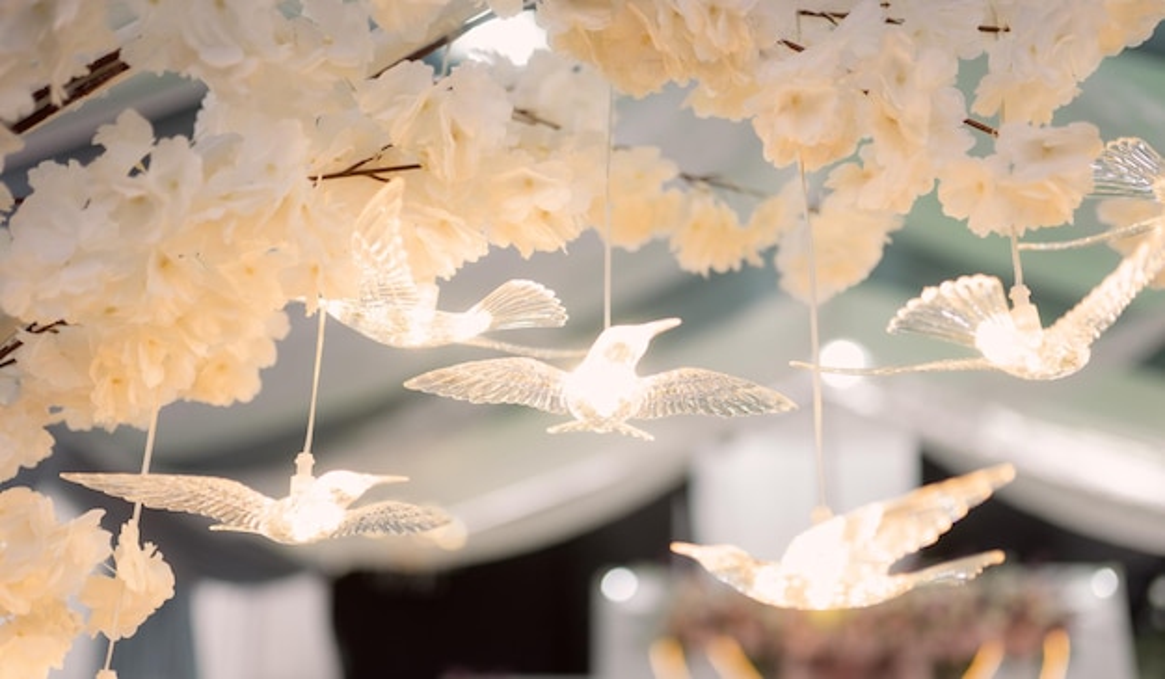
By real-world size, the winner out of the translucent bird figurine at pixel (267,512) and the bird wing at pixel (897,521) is the translucent bird figurine.
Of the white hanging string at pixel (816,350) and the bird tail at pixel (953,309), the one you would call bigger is the white hanging string.
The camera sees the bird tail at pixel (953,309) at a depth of 981 mm.
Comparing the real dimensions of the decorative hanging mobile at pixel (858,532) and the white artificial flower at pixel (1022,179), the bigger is the decorative hanging mobile.
